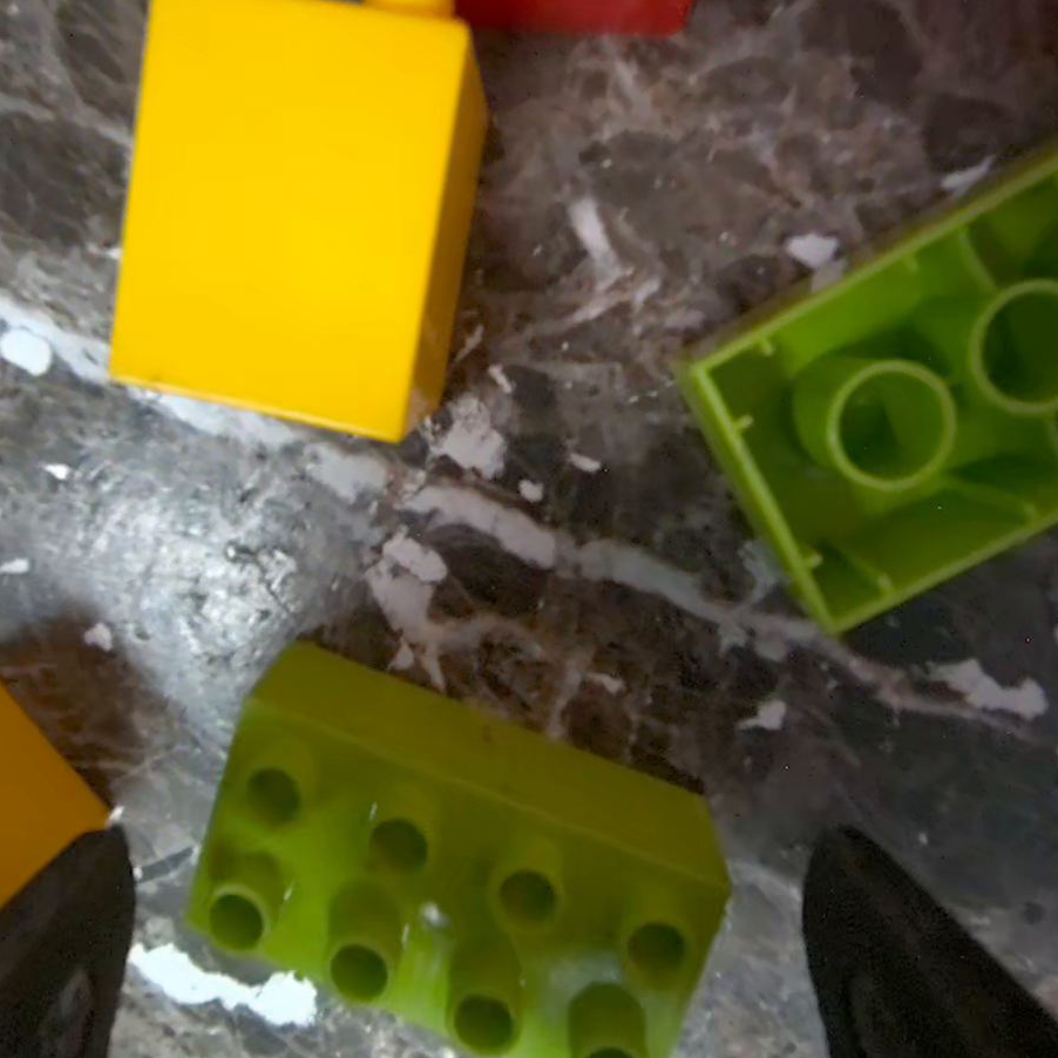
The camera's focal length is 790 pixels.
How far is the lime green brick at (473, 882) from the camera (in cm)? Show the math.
Physical size ≈ 6.1 cm
Edge pixels: (221, 784), (703, 972)
Size in the image = sqrt((703 - 221)^2 + (972 - 784)^2) = 517 px
Depth = focal length * physical size / size in the image = 790 * 6.1 / 517 = 9.3 cm
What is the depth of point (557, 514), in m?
0.111
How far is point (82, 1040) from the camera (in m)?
0.084
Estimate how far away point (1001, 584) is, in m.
0.106
